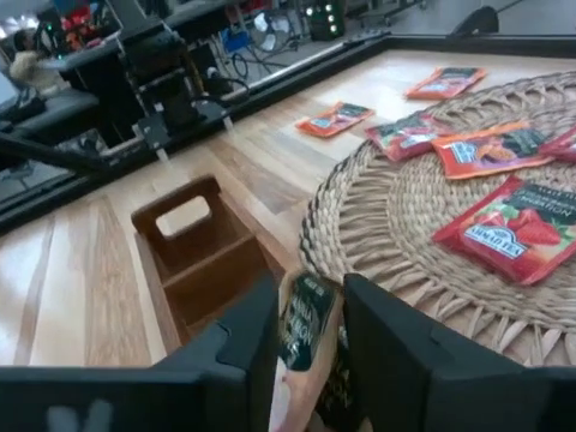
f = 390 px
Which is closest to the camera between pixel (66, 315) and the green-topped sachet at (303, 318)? The green-topped sachet at (303, 318)
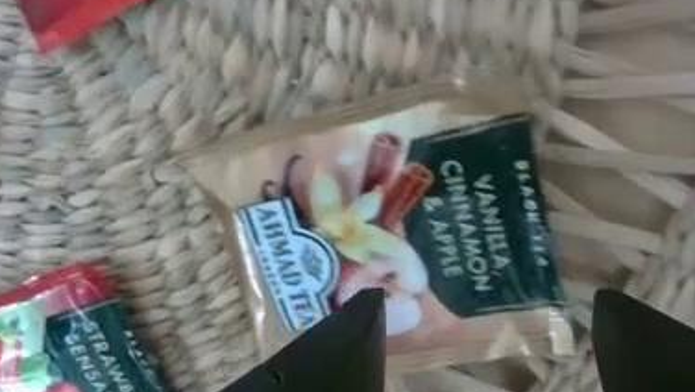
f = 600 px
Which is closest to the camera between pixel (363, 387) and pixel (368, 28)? Pixel (363, 387)
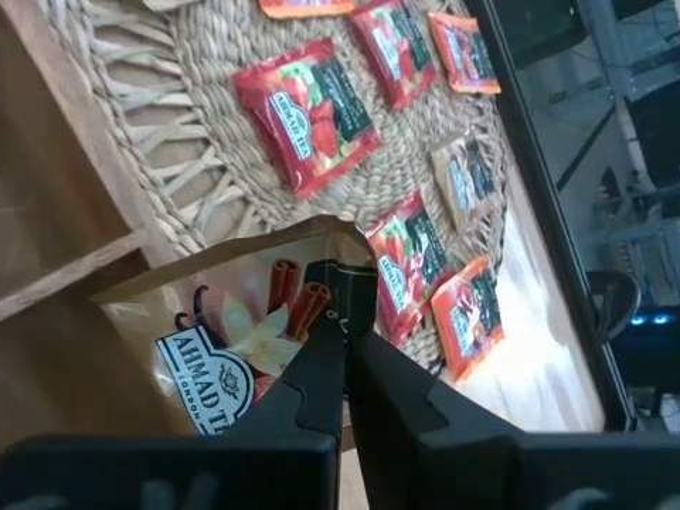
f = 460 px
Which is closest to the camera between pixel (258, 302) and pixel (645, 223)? Pixel (258, 302)
